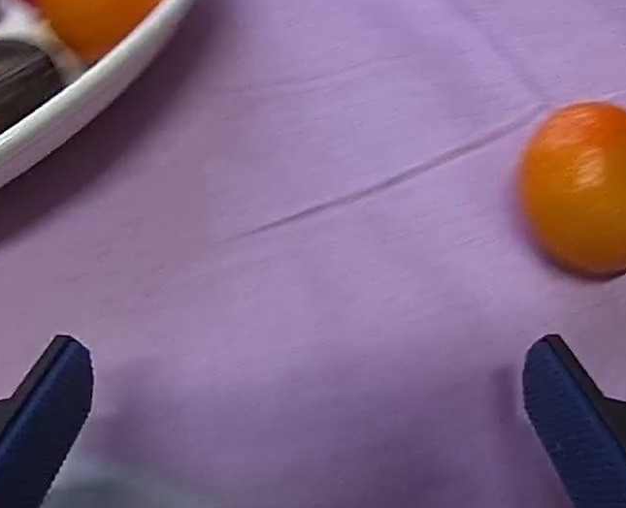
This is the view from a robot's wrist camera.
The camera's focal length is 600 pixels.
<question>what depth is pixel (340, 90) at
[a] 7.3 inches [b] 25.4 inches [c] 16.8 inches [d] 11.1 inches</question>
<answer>a</answer>
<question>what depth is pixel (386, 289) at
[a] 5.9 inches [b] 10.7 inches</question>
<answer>a</answer>
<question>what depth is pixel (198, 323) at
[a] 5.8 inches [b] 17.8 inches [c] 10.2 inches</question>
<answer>a</answer>
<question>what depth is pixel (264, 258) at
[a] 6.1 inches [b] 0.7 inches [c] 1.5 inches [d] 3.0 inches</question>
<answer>a</answer>
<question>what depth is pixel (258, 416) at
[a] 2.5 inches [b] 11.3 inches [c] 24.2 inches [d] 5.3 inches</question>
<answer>d</answer>
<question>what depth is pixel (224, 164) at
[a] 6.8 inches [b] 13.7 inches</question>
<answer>a</answer>
